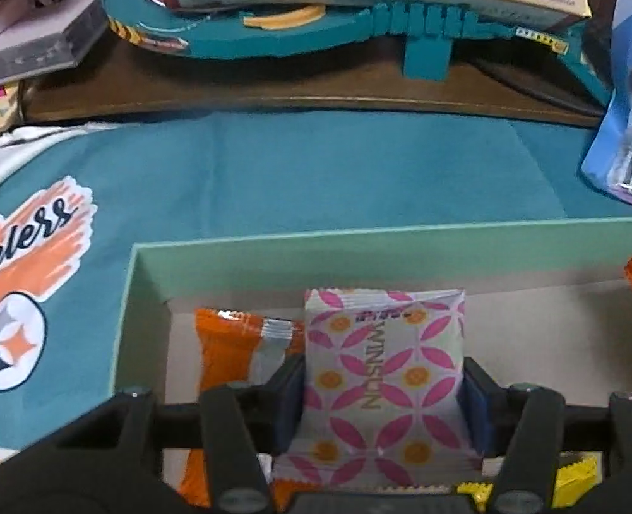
[INFO] farther from viewpoint the surface at <519, 367> vs the surface at <324, 393>: The surface at <519, 367>
[INFO] camera-to-surface at <143, 346> distance: 192 millimetres
[INFO] the surface at <332, 155> distance from lens: 308 millimetres
